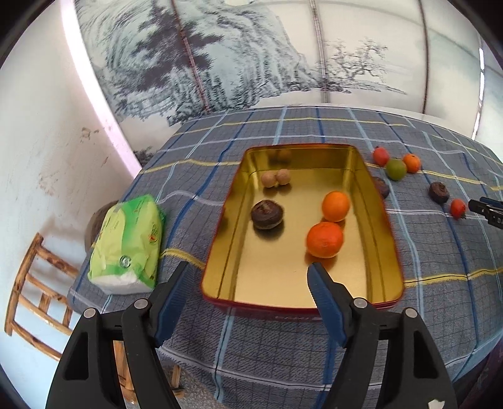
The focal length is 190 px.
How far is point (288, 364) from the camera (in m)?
0.133
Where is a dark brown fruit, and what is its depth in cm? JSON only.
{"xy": [267, 215], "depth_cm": 22.6}
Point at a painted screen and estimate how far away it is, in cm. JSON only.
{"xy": [251, 57], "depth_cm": 54.6}
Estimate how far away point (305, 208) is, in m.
0.254
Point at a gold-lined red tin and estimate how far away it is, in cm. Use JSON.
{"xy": [382, 220], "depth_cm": 17.1}
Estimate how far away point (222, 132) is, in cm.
49.1
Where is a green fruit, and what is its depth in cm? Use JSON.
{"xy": [396, 169], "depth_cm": 23.7}
